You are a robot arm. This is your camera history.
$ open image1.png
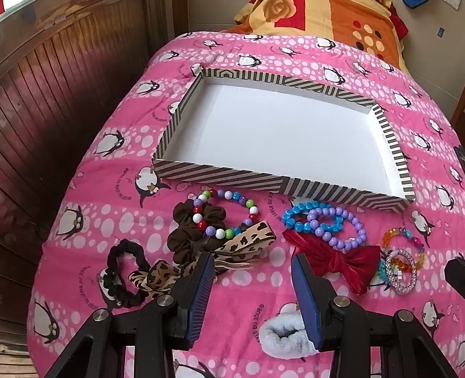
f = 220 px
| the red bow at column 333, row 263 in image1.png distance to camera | 192 millimeters. |
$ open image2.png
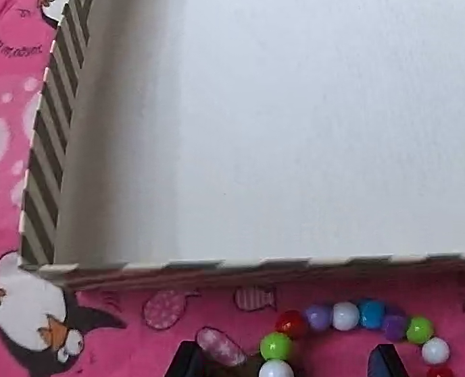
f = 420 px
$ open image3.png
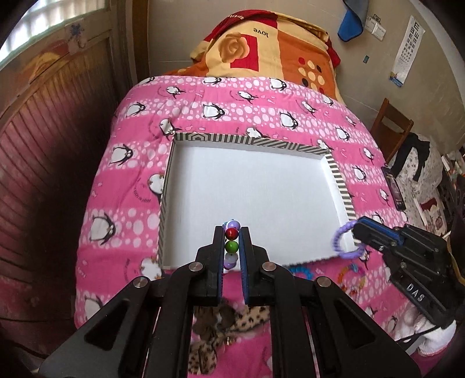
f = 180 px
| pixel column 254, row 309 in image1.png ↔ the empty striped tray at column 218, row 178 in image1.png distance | 142 millimeters. |
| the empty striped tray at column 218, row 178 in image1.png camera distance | 245 millimeters. |
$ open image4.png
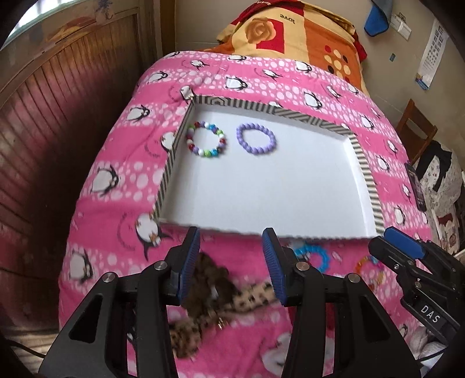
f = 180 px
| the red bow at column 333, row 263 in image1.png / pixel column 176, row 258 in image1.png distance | 152 millimeters. |
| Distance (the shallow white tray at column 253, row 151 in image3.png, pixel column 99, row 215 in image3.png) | 303 millimeters. |
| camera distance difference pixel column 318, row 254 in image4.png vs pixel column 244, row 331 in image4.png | 51 millimeters. |
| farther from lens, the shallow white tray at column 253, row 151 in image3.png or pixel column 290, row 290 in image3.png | The shallow white tray at column 253, row 151 in image3.png. |
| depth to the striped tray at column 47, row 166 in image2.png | 114 millimeters. |
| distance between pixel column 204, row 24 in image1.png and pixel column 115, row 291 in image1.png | 927 millimeters. |
